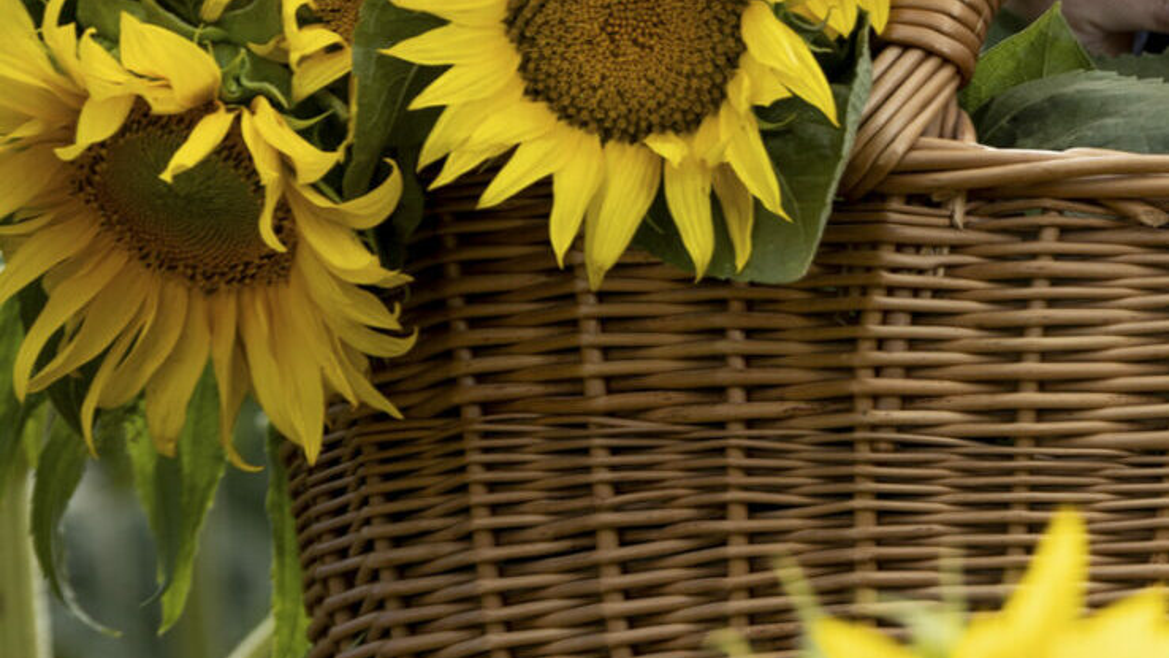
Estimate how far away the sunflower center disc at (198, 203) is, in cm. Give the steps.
Endpoints: (81, 191), (265, 191)
Actual size ≈ 4.1 cm
Size in the image = 265 - 81 = 184 px
Focal length ≈ 18210 px
Distance from the camera = focal length × actual size / size in the image = 18210 × 4.1 / 184 = 405.8 cm
